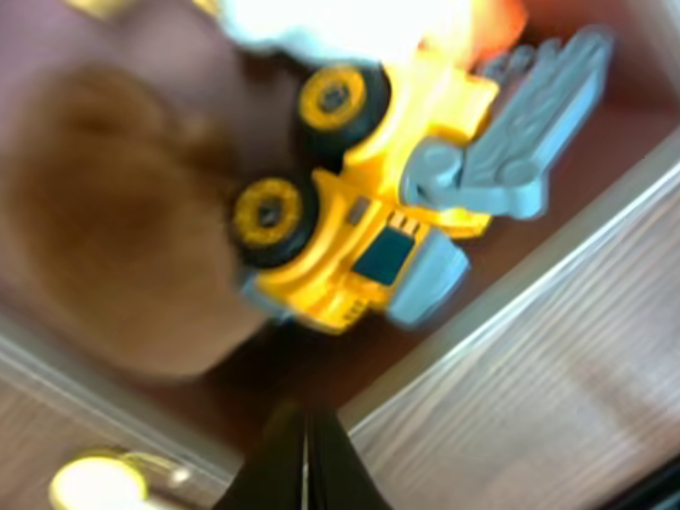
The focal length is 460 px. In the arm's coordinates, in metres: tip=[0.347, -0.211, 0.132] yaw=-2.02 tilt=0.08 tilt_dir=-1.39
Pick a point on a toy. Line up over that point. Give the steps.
Toy: pixel (343, 234)
Where the gripper would land: (293, 292)
Offset right in the image ≈ 0.015 m
Offset up in the image ≈ 0.019 m
Image right, in the arm's axes = (cos(yaw), sin(yaw)) = (cos(-2.02), sin(-2.02)) = (-0.434, -0.901)
Image up, in the arm's axes = (-sin(yaw), cos(yaw)) = (0.901, -0.434)
Move = offset right × image right + offset up × image up = 0.015 × (-0.434, -0.901) + 0.019 × (0.901, -0.434) = (0.011, -0.022) m
New position = tip + move = (0.347, -0.211) + (0.011, -0.022) = (0.358, -0.233) m
Length of the move = √(0.011² + (-0.022)²) = 0.025 m
Lined up before moving (within 0.02 m)? 0.025 ≥ 0.02, so no
